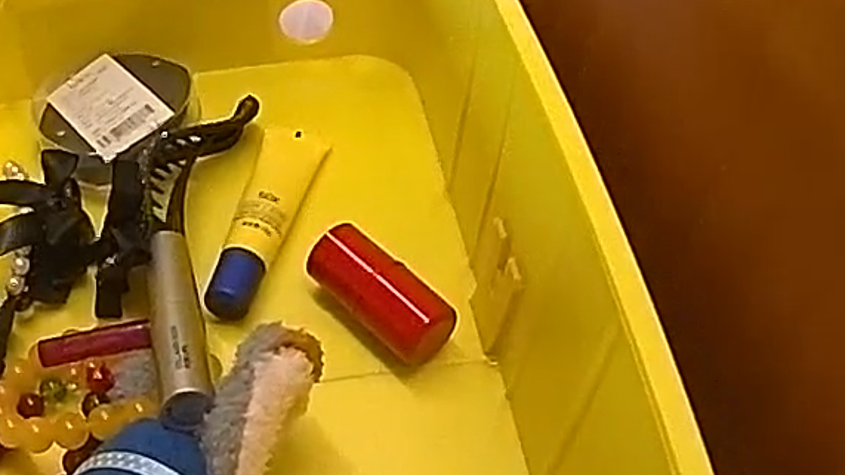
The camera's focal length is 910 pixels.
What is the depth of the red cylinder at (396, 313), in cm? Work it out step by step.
Actual size ≈ 5.9 cm
Edges: (317, 242), (440, 353)
Size in pixels = √((440 − 317)² + (353 − 242)²) = 166 px
Distance from the camera = focal length × actual size / size in pixels = 910 × 5.9 / 166 = 32.3 cm
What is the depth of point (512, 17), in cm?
25.5
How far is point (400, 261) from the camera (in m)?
0.321
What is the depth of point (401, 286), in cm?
31.1
